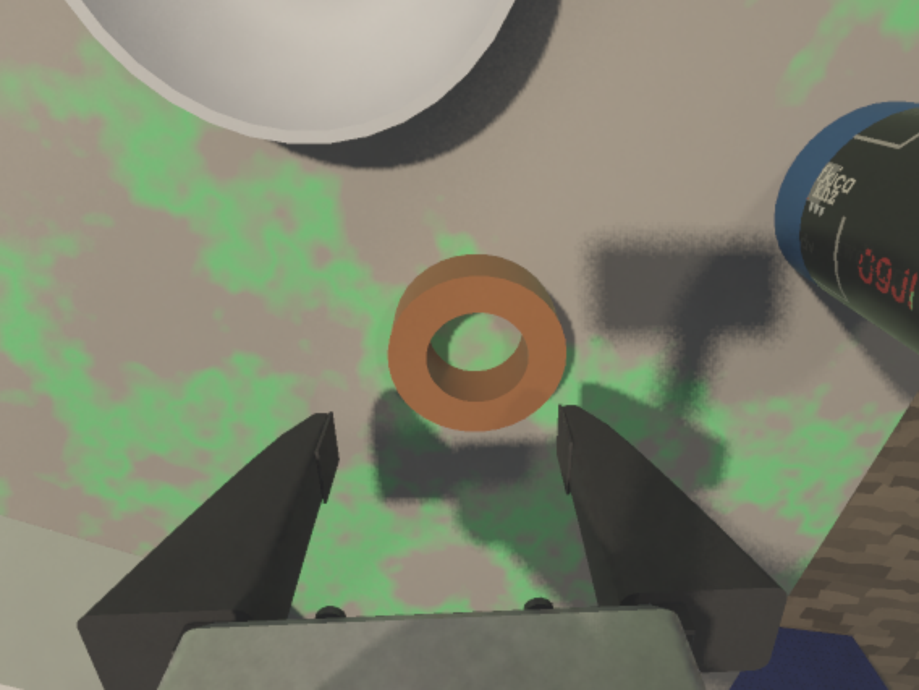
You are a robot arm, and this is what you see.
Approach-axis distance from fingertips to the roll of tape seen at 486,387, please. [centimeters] 3.0
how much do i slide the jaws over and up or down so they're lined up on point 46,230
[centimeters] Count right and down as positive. -12.2, -4.9
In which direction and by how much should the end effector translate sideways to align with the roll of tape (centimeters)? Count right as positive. 1.2
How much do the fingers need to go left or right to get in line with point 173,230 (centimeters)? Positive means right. -8.4
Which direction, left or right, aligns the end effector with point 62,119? left
